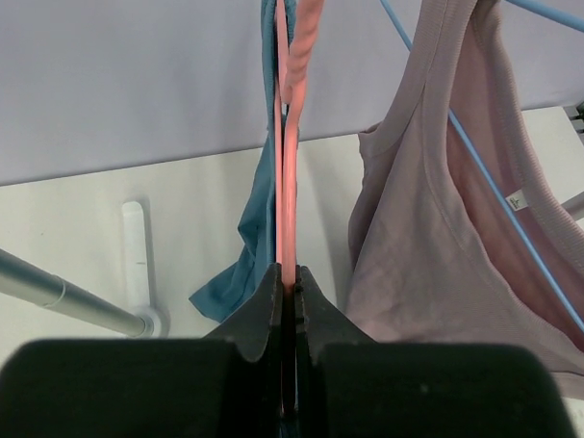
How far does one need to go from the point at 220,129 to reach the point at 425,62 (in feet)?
1.164

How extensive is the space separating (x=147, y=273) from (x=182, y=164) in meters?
0.183

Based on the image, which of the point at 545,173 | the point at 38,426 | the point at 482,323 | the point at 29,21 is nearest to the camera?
the point at 38,426

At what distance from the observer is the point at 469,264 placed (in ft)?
0.981

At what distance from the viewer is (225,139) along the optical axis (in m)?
0.578

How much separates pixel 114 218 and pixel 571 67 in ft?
2.463

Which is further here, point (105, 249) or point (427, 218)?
point (105, 249)

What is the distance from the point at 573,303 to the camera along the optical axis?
0.748 ft

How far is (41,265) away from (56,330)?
97 millimetres

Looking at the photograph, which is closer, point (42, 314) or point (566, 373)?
point (566, 373)

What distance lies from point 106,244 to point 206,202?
153 mm

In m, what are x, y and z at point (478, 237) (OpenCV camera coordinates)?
(0.143, 0.014, 0.283)

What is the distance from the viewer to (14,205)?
0.554 metres

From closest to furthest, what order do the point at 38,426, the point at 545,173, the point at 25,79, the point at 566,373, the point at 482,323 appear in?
the point at 38,426
the point at 566,373
the point at 482,323
the point at 25,79
the point at 545,173

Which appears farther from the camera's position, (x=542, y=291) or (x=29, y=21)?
(x=29, y=21)

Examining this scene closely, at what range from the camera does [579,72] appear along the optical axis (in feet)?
2.009

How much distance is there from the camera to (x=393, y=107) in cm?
31.5

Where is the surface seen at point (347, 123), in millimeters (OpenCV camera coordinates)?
(90, -154, 608)

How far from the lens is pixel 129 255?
0.516 metres

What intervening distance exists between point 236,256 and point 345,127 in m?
0.276

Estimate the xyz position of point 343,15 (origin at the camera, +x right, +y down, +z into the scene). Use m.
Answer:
(0.057, -0.224, 0.414)

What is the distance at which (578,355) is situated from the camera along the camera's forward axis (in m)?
0.221

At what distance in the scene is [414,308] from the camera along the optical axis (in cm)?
40.8
